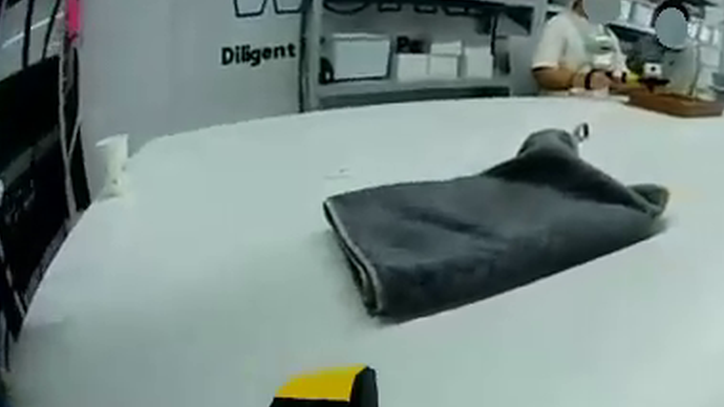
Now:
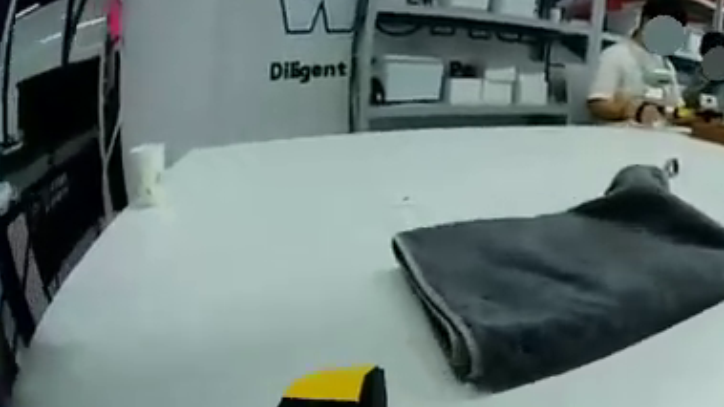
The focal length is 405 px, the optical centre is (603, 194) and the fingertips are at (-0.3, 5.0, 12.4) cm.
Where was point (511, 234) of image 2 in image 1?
[424, 194]
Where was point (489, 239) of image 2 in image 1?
[405, 199]
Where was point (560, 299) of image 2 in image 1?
[457, 245]
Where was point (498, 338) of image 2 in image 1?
[402, 277]
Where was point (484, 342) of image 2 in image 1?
[387, 281]
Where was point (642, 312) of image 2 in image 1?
[530, 256]
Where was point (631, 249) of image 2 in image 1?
[533, 204]
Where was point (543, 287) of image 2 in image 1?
[443, 236]
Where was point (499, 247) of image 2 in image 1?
[412, 205]
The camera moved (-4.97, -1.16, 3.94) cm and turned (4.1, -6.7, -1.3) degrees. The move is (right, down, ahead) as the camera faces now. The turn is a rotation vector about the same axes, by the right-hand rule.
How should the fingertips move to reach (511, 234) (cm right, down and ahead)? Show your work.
Same point in image 1: (424, 194)
Lens distortion: too large to triangulate
Depth ≈ 36.2 cm
Right of the camera ≈ -8.4 cm
Down from the camera ≈ 3.6 cm
Offset = (right, down, depth) − fingertips = (-8.4, 3.6, 36.2) − (-0.3, 5.0, 12.4) = (-8.1, -1.4, 23.8) cm
Between the fingers? no
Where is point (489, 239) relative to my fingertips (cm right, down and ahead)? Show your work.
Same point in image 1: (405, 199)
Lens distortion: too large to triangulate
Depth ≈ 34.0 cm
Right of the camera ≈ -9.8 cm
Down from the camera ≈ 3.9 cm
Offset = (right, down, depth) − fingertips = (-9.8, 3.9, 34.0) − (-0.3, 5.0, 12.4) = (-9.5, -1.1, 21.6) cm
Between the fingers? no
